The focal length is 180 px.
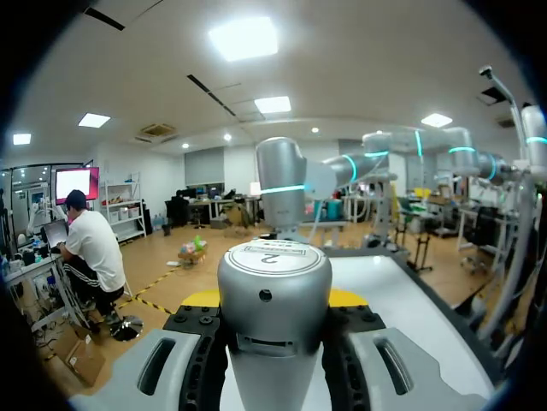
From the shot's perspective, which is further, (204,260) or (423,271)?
(204,260)

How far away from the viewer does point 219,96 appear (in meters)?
2.424

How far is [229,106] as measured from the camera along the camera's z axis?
288.4 centimetres

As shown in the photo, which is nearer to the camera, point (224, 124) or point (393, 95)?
point (393, 95)

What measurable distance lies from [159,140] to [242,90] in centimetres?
307.4

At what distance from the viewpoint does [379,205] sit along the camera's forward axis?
211.2 centimetres

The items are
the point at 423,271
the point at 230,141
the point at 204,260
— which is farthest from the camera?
the point at 230,141

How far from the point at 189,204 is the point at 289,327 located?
576.8 centimetres

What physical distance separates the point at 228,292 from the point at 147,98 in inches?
126.88

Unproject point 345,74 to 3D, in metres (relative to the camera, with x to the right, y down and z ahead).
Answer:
(0.936, -1.904, 1.838)

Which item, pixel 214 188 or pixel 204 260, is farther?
pixel 214 188

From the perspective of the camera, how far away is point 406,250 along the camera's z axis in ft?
5.905

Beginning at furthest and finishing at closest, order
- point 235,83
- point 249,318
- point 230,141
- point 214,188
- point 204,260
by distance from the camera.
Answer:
1. point 214,188
2. point 230,141
3. point 204,260
4. point 235,83
5. point 249,318

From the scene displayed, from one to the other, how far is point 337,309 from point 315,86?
3.047m

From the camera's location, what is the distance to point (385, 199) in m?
2.064

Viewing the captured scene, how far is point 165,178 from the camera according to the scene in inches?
188.69

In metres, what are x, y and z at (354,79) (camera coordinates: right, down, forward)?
(1.107, -1.925, 1.935)

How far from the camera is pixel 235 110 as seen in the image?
10.033 ft

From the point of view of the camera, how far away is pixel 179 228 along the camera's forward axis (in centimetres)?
478.0

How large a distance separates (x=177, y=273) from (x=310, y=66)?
3.278m

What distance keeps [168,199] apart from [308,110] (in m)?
4.740

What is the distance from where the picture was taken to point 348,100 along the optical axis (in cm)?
265.9

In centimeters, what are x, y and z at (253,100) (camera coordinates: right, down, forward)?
(-43.5, -197.0, 275.7)
